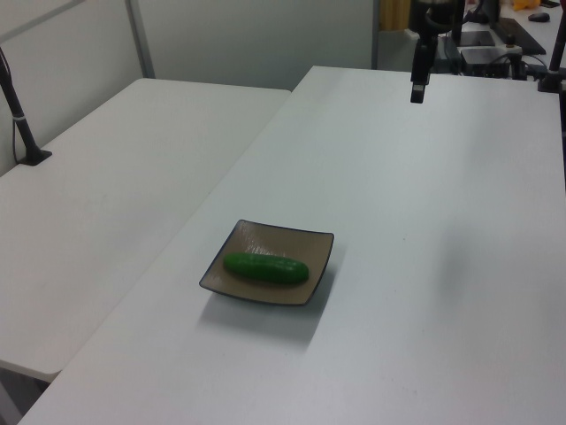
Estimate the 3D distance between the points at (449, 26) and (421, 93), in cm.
11.7
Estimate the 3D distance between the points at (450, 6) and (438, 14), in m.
0.024
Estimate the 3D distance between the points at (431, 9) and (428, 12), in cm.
3.0
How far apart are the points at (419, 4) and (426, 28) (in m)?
0.040
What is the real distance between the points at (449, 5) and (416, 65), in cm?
10.7
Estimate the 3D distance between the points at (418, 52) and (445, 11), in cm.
7.6
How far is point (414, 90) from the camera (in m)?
0.938
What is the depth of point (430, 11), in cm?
89.8
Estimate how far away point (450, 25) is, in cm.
90.1
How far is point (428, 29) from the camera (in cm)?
89.3
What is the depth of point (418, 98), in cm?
94.3
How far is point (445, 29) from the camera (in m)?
0.897
